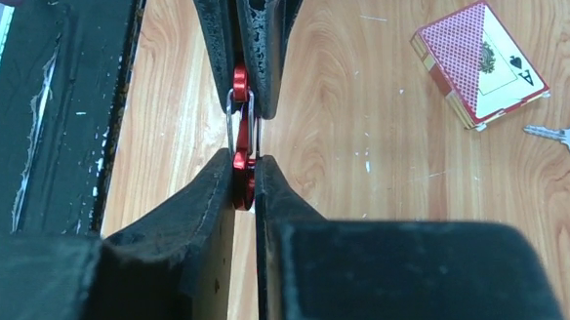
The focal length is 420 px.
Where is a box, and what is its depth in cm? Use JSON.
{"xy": [489, 81], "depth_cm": 32.5}
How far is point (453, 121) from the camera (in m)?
0.34
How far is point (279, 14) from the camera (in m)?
0.12
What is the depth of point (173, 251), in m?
0.06
